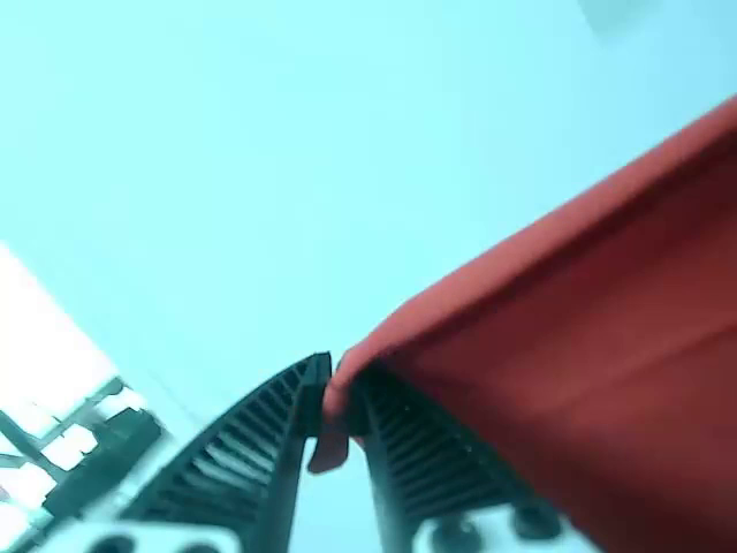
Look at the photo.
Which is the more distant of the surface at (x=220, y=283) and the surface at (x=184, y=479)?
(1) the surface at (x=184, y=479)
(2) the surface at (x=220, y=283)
2

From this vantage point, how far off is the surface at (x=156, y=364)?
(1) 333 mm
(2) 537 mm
2

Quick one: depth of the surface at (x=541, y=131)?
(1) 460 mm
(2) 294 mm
1

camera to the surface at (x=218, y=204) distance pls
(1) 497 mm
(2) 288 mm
1

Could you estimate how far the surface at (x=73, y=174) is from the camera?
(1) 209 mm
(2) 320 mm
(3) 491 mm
3

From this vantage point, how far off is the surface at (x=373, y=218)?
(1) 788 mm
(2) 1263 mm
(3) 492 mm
3

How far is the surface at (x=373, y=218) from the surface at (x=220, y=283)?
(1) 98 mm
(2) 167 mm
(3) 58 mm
2

